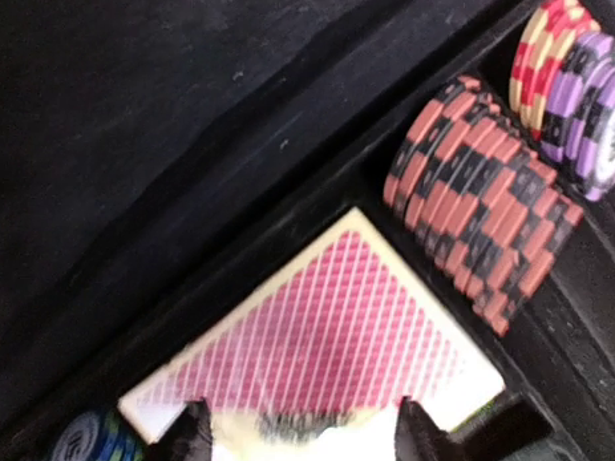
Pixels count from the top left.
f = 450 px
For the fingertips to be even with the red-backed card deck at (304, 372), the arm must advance 19mm.
